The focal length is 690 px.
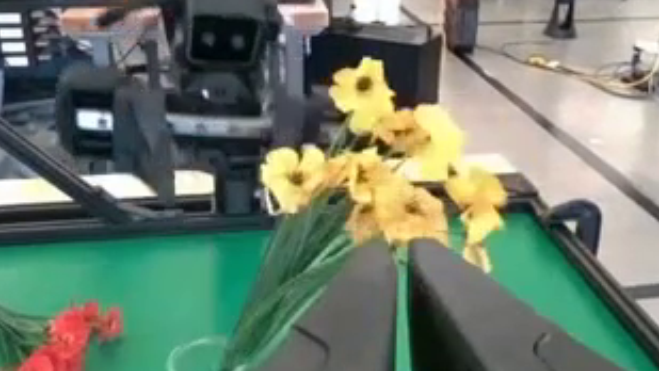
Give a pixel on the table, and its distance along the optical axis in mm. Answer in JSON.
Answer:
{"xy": [158, 295], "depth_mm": 711}

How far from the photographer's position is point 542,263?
75.8 centimetres

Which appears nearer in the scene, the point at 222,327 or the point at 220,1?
the point at 220,1

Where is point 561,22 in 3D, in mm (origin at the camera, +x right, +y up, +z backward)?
(1684, 1187, -4962)

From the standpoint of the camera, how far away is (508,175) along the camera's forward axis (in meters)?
0.93

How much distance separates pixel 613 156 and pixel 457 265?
3238 mm

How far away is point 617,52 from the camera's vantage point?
4.48 metres

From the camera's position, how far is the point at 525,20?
17.057 feet

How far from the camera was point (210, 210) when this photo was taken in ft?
2.85

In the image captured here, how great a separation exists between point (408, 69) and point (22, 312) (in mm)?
2238

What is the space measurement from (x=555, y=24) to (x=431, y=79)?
256.7 cm

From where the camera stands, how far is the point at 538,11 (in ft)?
17.88

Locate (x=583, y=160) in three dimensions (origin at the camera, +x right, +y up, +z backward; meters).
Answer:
(1.117, 0.111, -3.036)

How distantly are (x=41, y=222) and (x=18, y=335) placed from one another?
0.21 m

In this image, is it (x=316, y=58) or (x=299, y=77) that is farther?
(x=316, y=58)

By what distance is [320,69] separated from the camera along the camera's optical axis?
114.41 inches

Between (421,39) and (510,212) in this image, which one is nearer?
(510,212)

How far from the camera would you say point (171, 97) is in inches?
16.60
